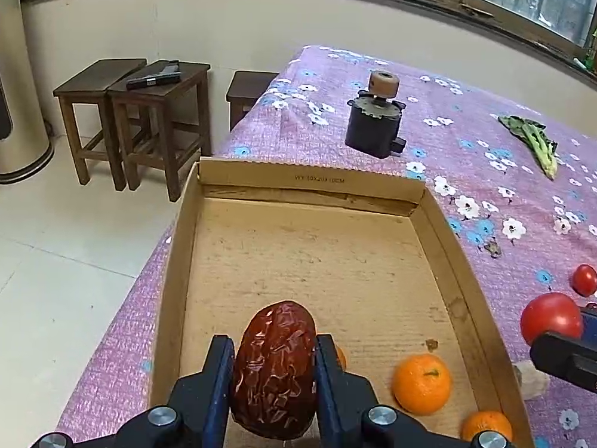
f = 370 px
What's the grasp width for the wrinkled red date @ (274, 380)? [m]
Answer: Probably around 0.024 m.
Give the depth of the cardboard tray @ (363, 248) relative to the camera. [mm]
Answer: Approximately 288 mm.
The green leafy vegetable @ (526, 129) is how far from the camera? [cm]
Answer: About 49.1 cm.
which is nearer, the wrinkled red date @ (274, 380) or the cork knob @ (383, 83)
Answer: the wrinkled red date
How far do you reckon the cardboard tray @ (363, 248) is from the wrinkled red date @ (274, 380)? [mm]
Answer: Around 205 mm, point to point.
